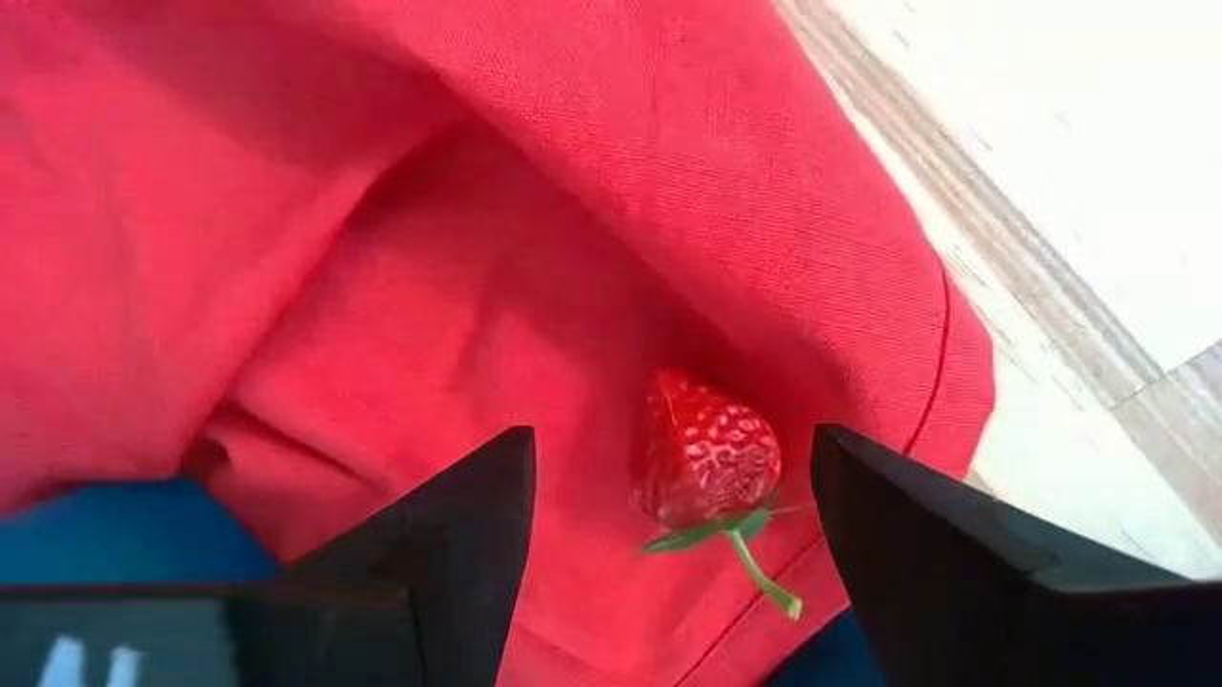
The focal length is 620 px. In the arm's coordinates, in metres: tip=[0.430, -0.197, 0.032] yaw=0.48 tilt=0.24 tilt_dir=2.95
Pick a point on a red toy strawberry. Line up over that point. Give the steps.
Red toy strawberry: pixel (707, 468)
Spot straight below the gripper: (685, 441)
Offset right in the picture ≈ 0.004 m
Offset up in the picture ≈ -0.005 m
Picture right, in the arm's axes = (cos(yaw), sin(yaw)) = (cos(0.48), sin(0.48)) = (0.887, 0.462)
Picture up, in the arm's axes = (-sin(yaw), cos(yaw)) = (-0.462, 0.887)
Move = offset right × picture right + offset up × picture up = 0.004 × (0.887, 0.462) + (-0.005) × (-0.462, 0.887) = (0.006, -0.003) m
New position = tip + move = (0.430, -0.197) + (0.006, -0.003) = (0.436, -0.200) m
Distance to move = √(0.006² + (-0.003)²) = 0.007 m
Already lined up (within 0.02 m)? 0.007 < 0.02, so yes
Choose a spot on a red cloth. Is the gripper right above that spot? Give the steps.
Red cloth: pixel (388, 216)
Spot straight below the gripper: (685, 441)
Offset right in the picture ≈ -0.066 m
Offset up in the picture ≈ 0.040 m
Picture right, in the arm's axes = (cos(yaw), sin(yaw)) = (cos(0.48), sin(0.48)) = (0.887, 0.462)
Picture up, in the arm's axes = (-sin(yaw), cos(yaw)) = (-0.462, 0.887)
Move = offset right × picture right + offset up × picture up = -0.066 × (0.887, 0.462) + 0.040 × (-0.462, 0.887) = (-0.077, 0.005) m
New position = tip + move = (0.430, -0.197) + (-0.077, 0.005) = (0.353, -0.192) m
Distance to move = √((-0.077)² + 0.005²) = 0.077 m
Lined up (within 0.02 m)? 0.077 ≥ 0.02, so no
